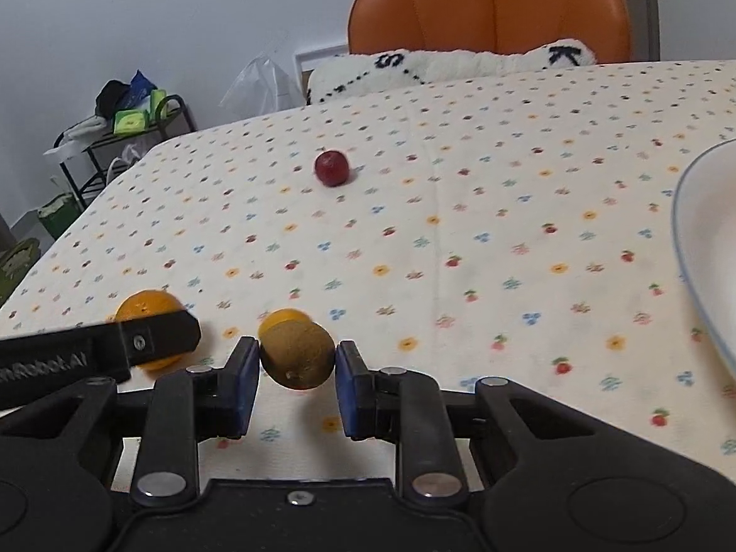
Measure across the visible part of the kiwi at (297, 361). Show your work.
True size ≈ 2.1 cm
Edges: (297, 320), (297, 389)
Apparent size = 389 − 320 = 69 px
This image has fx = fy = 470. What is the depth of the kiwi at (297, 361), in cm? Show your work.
Depth = focal length × true size ÷ apparent size = 470 × 2.1 ÷ 69 = 14.3 cm
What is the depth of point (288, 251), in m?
0.270
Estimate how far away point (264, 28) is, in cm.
158.4
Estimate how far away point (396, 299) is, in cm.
21.2
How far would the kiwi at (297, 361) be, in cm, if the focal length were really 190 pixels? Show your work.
Depth = focal length × true size ÷ apparent size = 190 × 2.1 ÷ 69 = 5.8 cm
